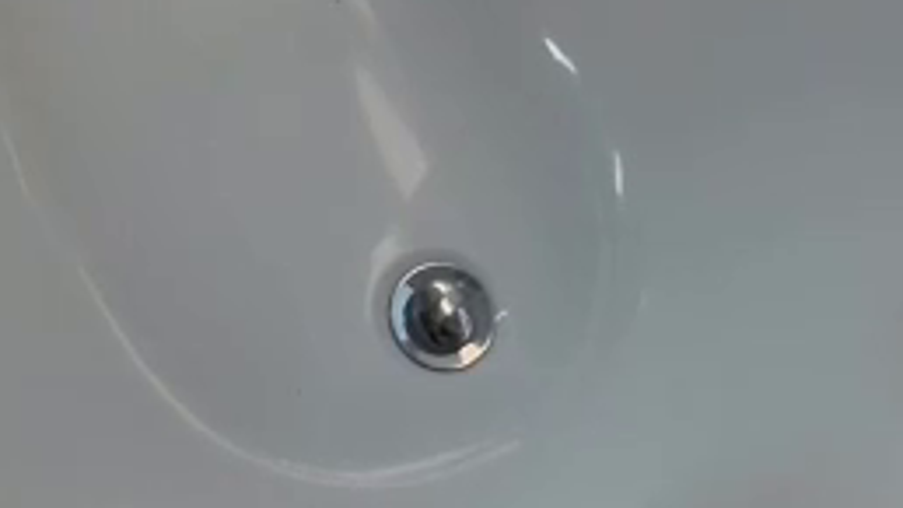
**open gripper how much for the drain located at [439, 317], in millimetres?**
65 mm.

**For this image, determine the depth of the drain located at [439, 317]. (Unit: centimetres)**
32.3 cm.

